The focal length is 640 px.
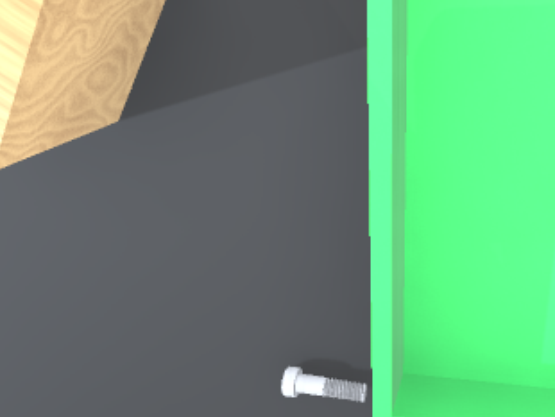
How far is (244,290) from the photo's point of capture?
7.93 inches

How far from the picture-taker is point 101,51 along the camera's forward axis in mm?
163

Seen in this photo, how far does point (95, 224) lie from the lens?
0.691 ft

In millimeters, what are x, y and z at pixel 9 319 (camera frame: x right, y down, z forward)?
(-90, 39, 237)

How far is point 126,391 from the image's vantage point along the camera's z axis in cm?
23.2

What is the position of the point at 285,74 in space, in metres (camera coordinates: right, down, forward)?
(0.003, -0.035, 0.173)

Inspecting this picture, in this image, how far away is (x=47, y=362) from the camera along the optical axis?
0.784 feet

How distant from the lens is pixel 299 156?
0.18 m

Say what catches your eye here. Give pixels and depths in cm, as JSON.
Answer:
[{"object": "bolt", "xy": [321, 385], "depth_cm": 19.6}]

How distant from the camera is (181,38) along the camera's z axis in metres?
0.18

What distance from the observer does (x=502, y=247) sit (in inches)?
6.53
